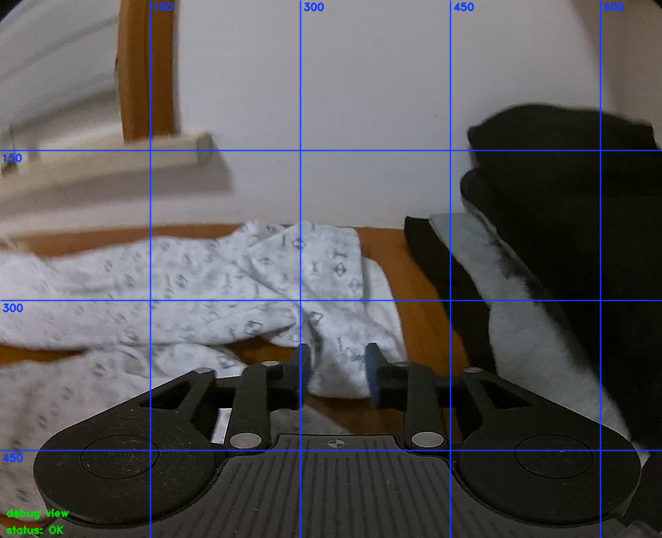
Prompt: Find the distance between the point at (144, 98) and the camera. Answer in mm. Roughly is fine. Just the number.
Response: 245

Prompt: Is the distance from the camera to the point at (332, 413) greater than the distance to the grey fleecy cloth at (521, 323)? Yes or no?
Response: No

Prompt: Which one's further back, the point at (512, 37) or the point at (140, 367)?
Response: point at (512, 37)

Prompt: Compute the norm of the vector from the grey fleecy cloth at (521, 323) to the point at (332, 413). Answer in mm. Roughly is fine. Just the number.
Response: 141

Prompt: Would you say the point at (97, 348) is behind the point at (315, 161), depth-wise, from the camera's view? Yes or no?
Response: No

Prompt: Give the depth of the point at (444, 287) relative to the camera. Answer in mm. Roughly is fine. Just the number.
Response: 260

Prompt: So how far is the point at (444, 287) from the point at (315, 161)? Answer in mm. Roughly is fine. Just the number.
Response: 180

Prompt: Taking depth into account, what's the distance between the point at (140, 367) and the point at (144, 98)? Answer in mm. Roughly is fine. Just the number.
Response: 269

